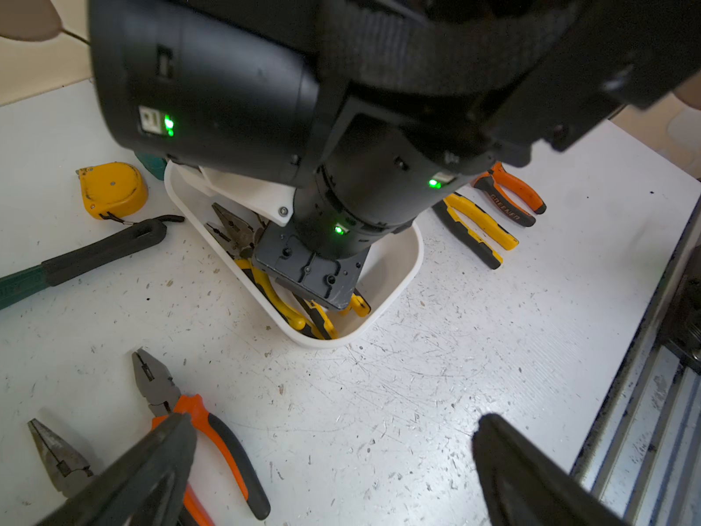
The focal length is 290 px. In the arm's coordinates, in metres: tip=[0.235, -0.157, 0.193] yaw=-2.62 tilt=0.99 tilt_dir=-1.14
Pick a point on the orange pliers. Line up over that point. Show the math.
Orange pliers: at (496, 178)
Spot straight below the gripper: (309, 435)
Error right in the image ≈ 0.248 m
Error up in the image ≈ 0.292 m
Image right, in the arm's axes = (cos(yaw), sin(yaw)) = (cos(-2.62), sin(-2.62)) = (-0.867, -0.498)
Image up, in the arm's axes = (-sin(yaw), cos(yaw)) = (0.498, -0.867)
Move = error right × image right + error up × image up = 0.248 × (-0.867, -0.498) + 0.292 × (0.498, -0.867) = (-0.070, -0.377) m
New position = tip + move = (0.235, -0.157) + (-0.070, -0.377) = (0.165, -0.534) m
Distance to move = √((-0.070)² + (-0.377)²) = 0.383 m
Lined up already (within 0.02 m)? 0.383 ≥ 0.02, so no
